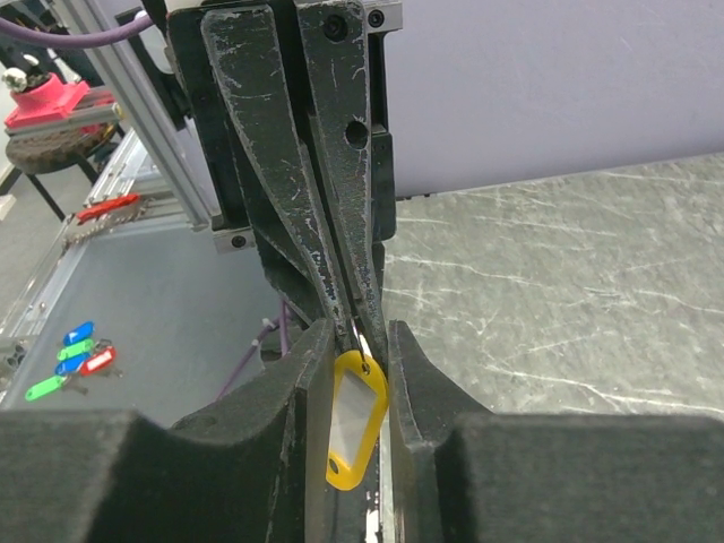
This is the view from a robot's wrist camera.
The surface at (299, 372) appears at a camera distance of 3.9 inches.
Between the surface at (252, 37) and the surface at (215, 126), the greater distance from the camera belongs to the surface at (215, 126).
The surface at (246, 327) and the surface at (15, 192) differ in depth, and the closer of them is the surface at (246, 327).
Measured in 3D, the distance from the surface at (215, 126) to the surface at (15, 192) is 125.6 inches.
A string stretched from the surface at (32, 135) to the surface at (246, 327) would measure 40.1 inches.
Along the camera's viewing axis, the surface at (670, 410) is 18.3 inches out.
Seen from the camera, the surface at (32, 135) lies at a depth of 50.0 inches.
